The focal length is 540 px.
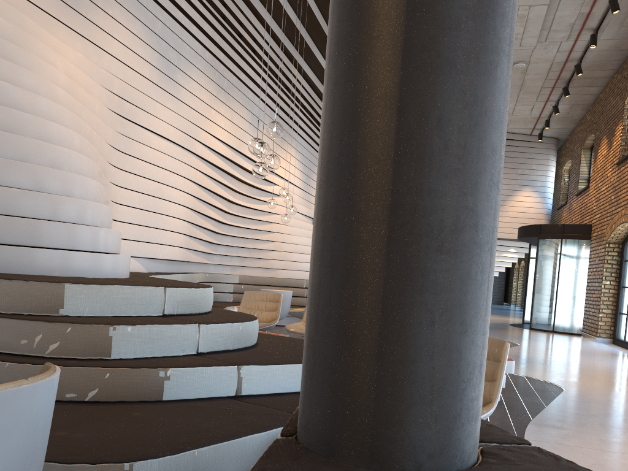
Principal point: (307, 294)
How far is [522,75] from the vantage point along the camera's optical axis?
1291 centimetres

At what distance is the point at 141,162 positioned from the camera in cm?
600

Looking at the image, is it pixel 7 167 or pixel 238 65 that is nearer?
pixel 7 167

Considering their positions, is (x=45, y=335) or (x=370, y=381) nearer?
(x=370, y=381)

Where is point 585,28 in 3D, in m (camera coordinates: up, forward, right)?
(5.11, 10.41, 5.36)

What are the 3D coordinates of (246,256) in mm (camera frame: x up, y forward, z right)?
(720, 10424, -1185)

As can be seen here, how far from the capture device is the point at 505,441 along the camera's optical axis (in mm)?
1196

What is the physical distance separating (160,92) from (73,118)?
7.38 ft

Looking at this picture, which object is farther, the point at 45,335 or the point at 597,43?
the point at 597,43

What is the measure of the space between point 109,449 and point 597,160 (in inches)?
574

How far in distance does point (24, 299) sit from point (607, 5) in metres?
10.8

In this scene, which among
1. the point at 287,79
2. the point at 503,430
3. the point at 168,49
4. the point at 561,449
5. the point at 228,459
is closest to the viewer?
the point at 503,430

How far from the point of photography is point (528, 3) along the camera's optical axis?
9397mm

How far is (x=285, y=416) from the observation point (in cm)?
254

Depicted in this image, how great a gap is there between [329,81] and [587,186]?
15052mm

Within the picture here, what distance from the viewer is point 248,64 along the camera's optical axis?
8713 mm

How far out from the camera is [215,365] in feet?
8.97

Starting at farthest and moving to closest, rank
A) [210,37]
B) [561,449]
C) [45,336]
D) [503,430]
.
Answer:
[210,37] > [561,449] > [45,336] > [503,430]

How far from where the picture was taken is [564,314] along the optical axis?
1363 centimetres

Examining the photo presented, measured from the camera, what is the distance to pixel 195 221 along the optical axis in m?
7.74

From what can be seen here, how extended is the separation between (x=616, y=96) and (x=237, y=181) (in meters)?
9.01

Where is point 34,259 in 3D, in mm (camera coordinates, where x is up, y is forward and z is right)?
(209, 3234, -1633)

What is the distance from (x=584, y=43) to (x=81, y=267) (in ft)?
37.7
